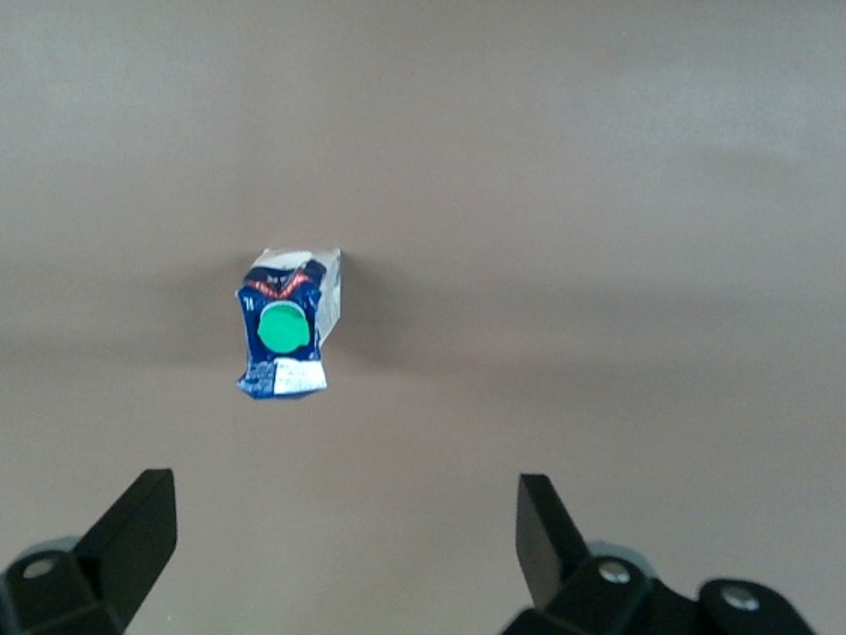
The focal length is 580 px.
How far apart sideways are the gripper tips and the green cap, and in what direction, in mm? -> 59 left
By how much should the gripper move forward to bring its tips level with the green cap, in mm? -> 235
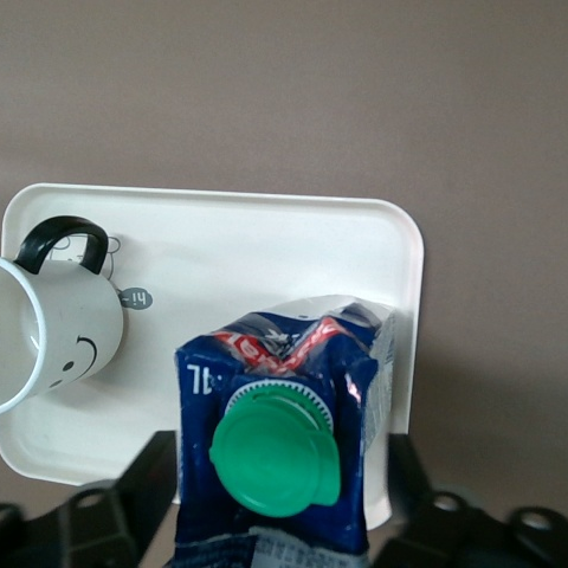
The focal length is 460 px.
How far apart sideways are the gripper tips and the black handle, and in what direction, in mm? -> 148 left
By how much should the gripper move forward to bring its tips level with the black handle, in mm? -> 113
